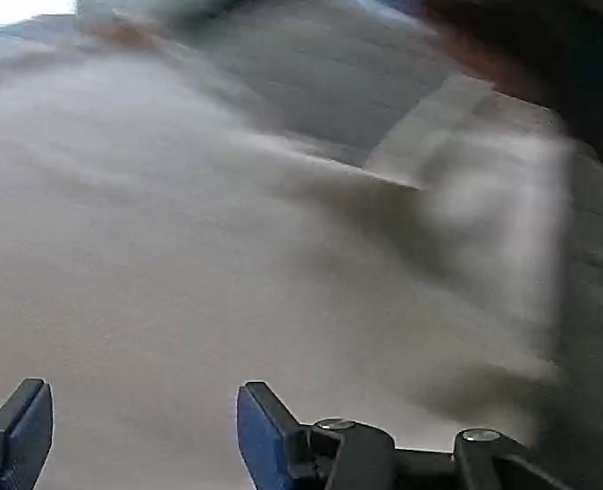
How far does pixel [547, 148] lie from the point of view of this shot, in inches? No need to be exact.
Close to 17 inches.
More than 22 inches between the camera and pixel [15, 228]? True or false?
false
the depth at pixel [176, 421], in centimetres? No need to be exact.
I'd say 20 centimetres.
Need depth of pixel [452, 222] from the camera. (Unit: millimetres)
It's about 327 millimetres away.
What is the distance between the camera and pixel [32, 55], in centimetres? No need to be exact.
I'd estimate 34 centimetres.
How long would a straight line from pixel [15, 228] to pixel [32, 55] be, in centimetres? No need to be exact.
Best guess: 15 centimetres.
